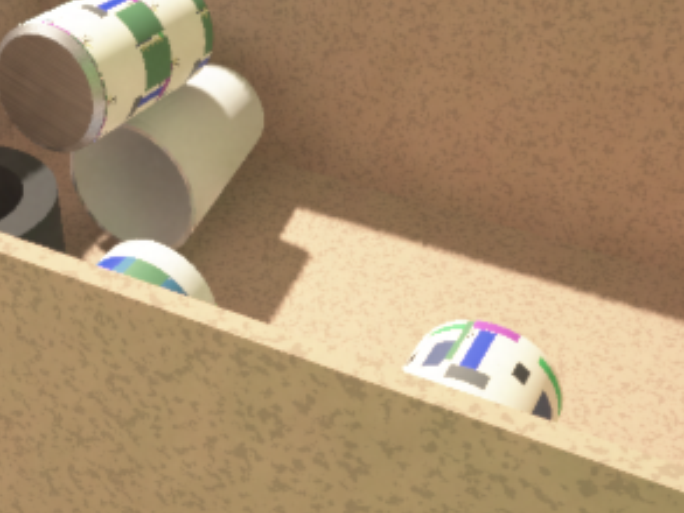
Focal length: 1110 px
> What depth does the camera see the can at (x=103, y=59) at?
~0.541 m.
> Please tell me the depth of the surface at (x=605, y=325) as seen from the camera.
~0.618 m.
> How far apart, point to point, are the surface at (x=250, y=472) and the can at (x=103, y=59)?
~0.312 m.
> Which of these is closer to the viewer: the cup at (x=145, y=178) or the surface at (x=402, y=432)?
The surface at (x=402, y=432).
